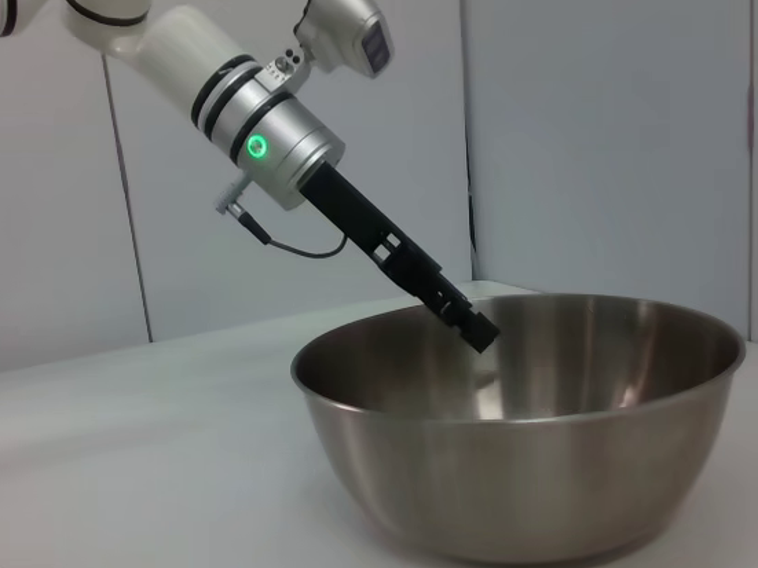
Tell me how wide the bowl is.
=> Somewhere near 7.2 inches.
